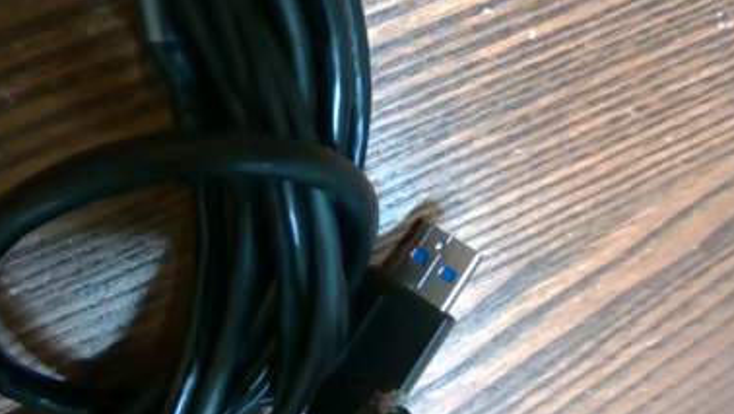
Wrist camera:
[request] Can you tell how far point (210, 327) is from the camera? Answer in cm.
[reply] 10 centimetres
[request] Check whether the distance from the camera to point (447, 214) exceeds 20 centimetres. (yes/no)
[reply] no
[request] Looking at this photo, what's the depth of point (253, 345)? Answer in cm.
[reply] 10 centimetres
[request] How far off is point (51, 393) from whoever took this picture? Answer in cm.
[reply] 10 centimetres
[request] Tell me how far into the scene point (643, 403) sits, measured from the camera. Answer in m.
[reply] 0.17 metres
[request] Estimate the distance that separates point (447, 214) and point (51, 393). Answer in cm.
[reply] 7 centimetres
